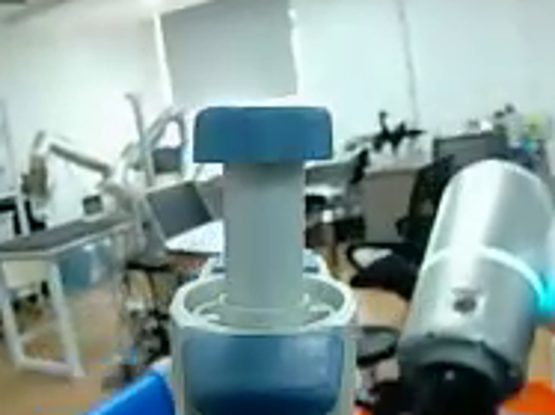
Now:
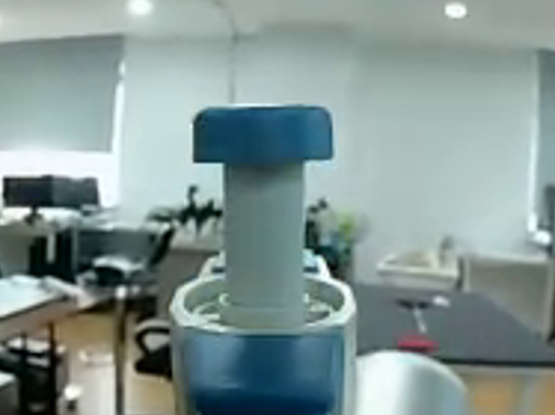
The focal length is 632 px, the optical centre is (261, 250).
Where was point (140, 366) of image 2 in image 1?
[354, 282]
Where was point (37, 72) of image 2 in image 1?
[211, 32]
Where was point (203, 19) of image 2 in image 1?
out of view
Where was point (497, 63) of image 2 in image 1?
out of view
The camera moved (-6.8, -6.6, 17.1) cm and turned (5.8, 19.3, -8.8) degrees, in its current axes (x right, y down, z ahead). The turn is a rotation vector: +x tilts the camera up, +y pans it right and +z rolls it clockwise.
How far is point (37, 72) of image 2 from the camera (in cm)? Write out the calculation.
Match in image 1: (211, 32)
Lens distortion: too large to triangulate
Depth by eye ≈ 569.5 cm
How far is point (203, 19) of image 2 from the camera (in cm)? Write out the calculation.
Match in image 1: out of view, so can't triangulate
Depth by eye ≈ 497.6 cm
